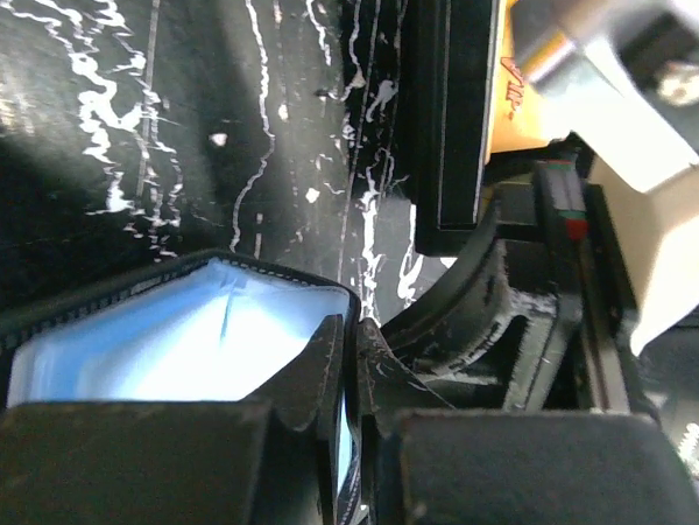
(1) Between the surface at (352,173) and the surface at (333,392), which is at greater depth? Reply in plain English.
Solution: Measured from the camera, the farther of the surface at (352,173) and the surface at (333,392) is the surface at (352,173).
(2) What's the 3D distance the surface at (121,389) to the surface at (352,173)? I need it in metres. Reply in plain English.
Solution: The 3D distance between the surface at (121,389) and the surface at (352,173) comes to 0.122 metres.
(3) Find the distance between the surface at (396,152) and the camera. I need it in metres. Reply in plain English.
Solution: The camera sees the surface at (396,152) at a depth of 0.215 metres.
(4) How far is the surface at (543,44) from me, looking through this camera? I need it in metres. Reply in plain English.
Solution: Measured from the camera, the surface at (543,44) is 0.070 metres away.
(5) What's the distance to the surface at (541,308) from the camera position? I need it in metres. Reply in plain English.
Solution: The surface at (541,308) lies at roughly 0.096 metres from the camera.
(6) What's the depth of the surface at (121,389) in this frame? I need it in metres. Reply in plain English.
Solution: The z-distance from the camera to the surface at (121,389) is 0.128 metres.
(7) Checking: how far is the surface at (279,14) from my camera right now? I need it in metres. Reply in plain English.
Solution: From the viewpoint of this photo, the surface at (279,14) is 0.147 metres away.
